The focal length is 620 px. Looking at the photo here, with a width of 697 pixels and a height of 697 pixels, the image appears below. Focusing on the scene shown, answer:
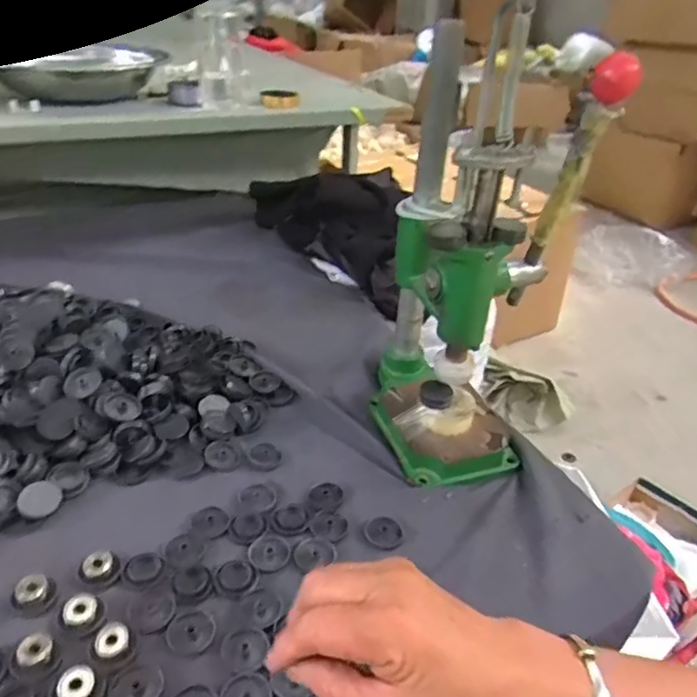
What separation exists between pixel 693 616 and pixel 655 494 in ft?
0.896

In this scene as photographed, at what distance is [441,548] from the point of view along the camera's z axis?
535mm

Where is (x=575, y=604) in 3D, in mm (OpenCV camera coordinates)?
(194, 219, 524)

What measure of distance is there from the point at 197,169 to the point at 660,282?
5.930 ft

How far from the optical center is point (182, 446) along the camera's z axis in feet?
1.962

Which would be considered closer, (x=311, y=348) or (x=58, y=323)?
(x=58, y=323)

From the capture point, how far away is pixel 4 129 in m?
0.965

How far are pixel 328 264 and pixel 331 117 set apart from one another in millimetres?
300

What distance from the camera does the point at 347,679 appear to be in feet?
0.968

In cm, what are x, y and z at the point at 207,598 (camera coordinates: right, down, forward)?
(-10.8, 19.1, 47.4)

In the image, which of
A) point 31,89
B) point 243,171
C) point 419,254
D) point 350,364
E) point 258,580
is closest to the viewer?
point 258,580

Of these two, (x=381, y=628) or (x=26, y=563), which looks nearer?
(x=381, y=628)

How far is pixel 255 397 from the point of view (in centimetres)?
67.5

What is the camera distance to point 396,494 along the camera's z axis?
1.890 ft

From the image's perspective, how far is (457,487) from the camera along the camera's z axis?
58.9 centimetres

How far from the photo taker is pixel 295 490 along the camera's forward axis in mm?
572

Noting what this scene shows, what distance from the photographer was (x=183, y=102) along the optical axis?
3.408ft

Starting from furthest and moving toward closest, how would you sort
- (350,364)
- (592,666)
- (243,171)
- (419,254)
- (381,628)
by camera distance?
(243,171) → (350,364) → (419,254) → (592,666) → (381,628)

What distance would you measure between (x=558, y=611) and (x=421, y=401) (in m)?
0.222

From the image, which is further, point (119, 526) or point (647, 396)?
point (647, 396)

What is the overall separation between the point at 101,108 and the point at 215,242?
283 mm

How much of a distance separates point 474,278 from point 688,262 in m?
2.111

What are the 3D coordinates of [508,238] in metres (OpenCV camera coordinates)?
(0.140, -0.096, 0.538)
